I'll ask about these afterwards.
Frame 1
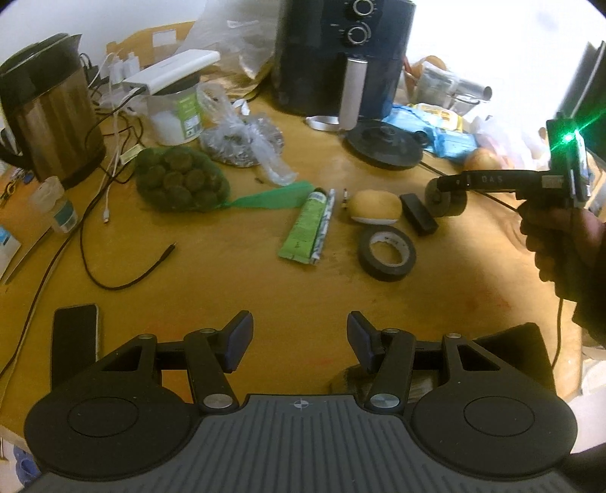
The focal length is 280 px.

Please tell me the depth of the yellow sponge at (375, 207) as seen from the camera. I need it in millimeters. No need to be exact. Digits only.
276

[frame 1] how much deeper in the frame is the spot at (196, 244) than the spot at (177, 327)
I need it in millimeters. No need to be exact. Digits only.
47

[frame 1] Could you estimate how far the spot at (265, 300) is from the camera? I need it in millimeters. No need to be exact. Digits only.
244

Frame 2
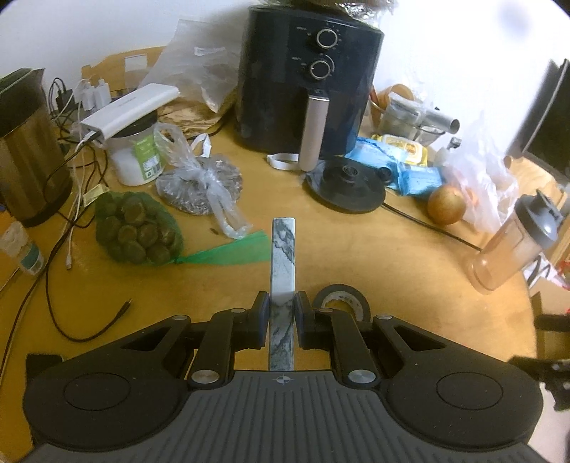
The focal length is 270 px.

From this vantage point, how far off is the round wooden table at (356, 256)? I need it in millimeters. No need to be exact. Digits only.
323

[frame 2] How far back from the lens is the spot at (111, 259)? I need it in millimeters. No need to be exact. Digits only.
267

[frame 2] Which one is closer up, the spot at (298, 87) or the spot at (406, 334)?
spot at (406, 334)

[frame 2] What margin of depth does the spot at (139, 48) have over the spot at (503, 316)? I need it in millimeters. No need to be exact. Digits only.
153

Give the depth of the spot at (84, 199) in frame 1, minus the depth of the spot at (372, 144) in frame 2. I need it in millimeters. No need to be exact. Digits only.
-178

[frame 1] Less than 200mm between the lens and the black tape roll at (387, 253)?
no

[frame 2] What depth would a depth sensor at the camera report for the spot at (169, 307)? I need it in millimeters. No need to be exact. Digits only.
249

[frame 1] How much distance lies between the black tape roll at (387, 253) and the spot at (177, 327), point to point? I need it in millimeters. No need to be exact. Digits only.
209

